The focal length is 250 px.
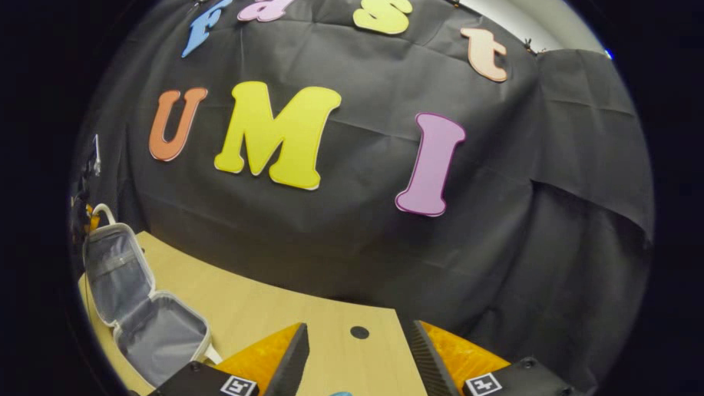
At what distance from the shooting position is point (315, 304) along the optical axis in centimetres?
61.6

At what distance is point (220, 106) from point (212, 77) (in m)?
0.134

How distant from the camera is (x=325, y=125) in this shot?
644 mm

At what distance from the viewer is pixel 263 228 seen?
2.291 feet

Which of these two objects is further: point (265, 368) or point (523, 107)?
point (523, 107)

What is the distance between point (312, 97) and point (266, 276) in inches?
24.27

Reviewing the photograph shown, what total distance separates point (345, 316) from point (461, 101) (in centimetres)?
75.8

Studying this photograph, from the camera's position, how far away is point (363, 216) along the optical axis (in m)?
0.692

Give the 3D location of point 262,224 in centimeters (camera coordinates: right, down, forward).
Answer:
(-25.7, 7.9, 69.5)

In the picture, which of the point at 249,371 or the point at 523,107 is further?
the point at 523,107

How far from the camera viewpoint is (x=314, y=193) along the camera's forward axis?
680 millimetres

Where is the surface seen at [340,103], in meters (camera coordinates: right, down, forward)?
(-0.030, -0.287, 0.633)

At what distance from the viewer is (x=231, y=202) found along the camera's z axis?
68.4 centimetres

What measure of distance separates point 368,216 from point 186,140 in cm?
62.7

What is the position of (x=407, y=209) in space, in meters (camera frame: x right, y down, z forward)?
(0.153, 0.031, 0.687)

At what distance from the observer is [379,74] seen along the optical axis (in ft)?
2.042

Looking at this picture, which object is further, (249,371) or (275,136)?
(275,136)

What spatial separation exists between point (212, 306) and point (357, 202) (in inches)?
19.06

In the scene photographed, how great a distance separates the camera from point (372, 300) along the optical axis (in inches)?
29.20

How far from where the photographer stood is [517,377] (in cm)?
5.2

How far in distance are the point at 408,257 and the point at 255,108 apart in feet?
2.160
